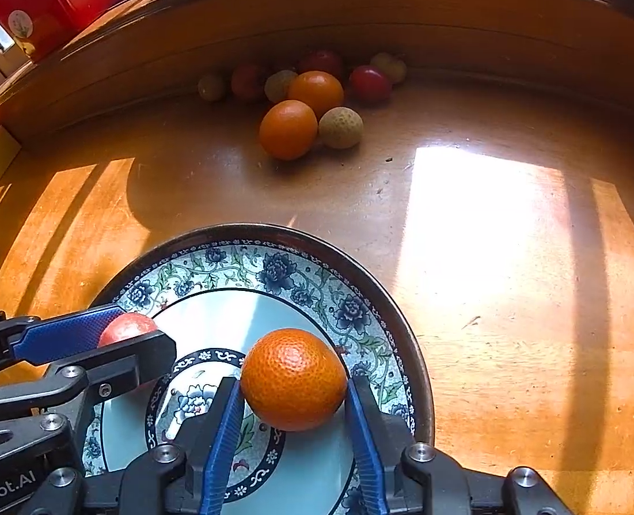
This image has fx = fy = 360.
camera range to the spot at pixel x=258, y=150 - 21.8 centimetres
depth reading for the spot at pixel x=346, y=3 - 19.6 centimetres
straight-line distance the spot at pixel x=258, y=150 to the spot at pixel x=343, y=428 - 17.1 centimetres
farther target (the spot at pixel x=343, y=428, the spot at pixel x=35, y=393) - the spot at pixel x=343, y=428
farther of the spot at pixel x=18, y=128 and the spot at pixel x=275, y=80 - the spot at pixel x=18, y=128
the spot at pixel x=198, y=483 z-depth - 6.5 centimetres
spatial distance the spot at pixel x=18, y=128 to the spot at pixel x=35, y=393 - 50.8 centimetres
